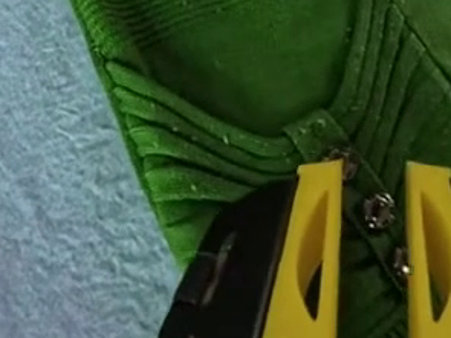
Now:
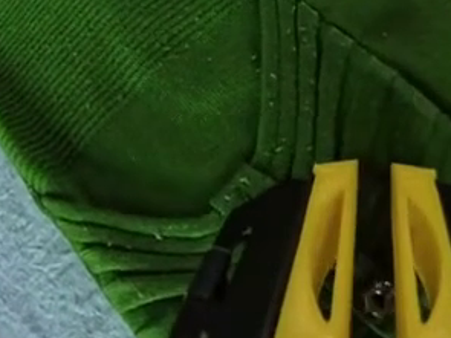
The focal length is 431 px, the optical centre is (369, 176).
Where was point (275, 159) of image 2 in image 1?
[349, 115]
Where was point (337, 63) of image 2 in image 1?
[411, 61]
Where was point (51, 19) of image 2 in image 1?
out of view
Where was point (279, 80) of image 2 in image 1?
[363, 54]
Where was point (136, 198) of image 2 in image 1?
[210, 99]
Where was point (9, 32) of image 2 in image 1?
out of view
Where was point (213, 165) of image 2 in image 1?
[292, 98]
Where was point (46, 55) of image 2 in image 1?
out of view
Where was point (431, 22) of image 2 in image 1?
out of view
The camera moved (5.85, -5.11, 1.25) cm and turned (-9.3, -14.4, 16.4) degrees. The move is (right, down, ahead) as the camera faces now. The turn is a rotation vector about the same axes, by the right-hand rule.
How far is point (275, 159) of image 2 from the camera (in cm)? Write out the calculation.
Same point in image 1: (349, 115)
Lens distortion: small
Corrected for the turn = (349, 115) rotated by (9.3, 14.4, -16.4) degrees = (431, 33)
Parallax in x = 431 - 275 = 156 px
Pixels from centre = 431 - 369 = 62 px
Depth = (focal length * move right - pixels from centre * move ahead) / parallax = (431 * 5.85 - 62 * 1.25) / 156 = (2521.35 - 77.5) / 156 = 2443.85 / 156 = 15.7 cm
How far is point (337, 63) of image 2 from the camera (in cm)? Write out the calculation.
Same point in image 1: (411, 61)
Lens distortion: small
Corrected for the turn = (411, 61) rotated by (9.3, 14.4, -16.4) degrees = (481, -50)
Parallax in x = 481 - 337 = 144 px
Pixels from centre = 481 - 369 = 112 px
Depth = (focal length * move right - pixels from centre * move ahead) / parallax = (431 * 5.85 - 112 * 1.25) / 144 = (2521.35 - 140) / 144 = 2381.35 / 144 = 16.5 cm
